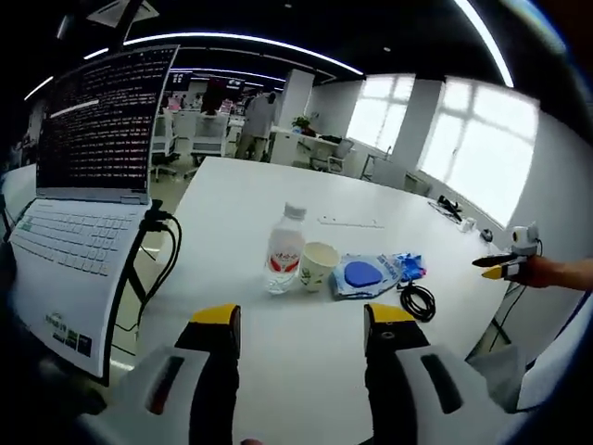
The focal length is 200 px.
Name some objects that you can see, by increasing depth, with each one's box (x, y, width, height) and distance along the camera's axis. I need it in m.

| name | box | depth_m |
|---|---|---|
| clear plastic water bottle | [264, 203, 43, 91] | 0.292 |
| paper cup | [299, 242, 41, 50] | 0.352 |
| coiled black cable | [397, 281, 39, 42] | 0.358 |
| blue wet wipes pack | [332, 253, 93, 46] | 0.430 |
| office chair | [150, 109, 30, 74] | 1.955 |
| office chair | [183, 114, 46, 64] | 2.198 |
| office chair | [309, 139, 45, 35] | 3.321 |
| green potted plant | [292, 116, 18, 17] | 3.543 |

